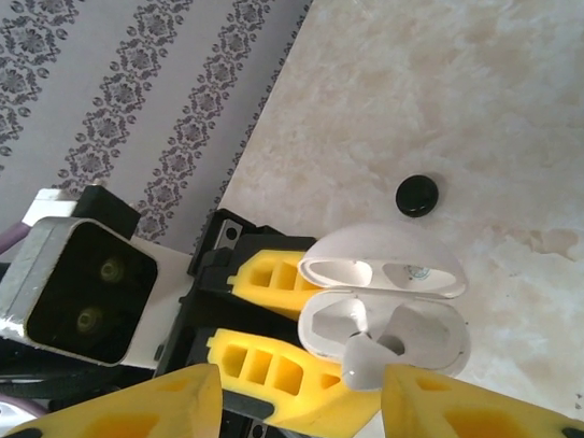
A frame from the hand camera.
As far as I can tell, the spot at pixel x=435, y=22 is 22 inches from the camera.
The camera depth at the spot at pixel x=281, y=385 is 5 inches.
The straight-line distance between the spot at pixel x=139, y=418 and the spot at pixel x=288, y=62 is 29 inches.
Looking at the spot at pixel x=139, y=418 and the spot at pixel x=459, y=65, the one further back is the spot at pixel x=459, y=65.
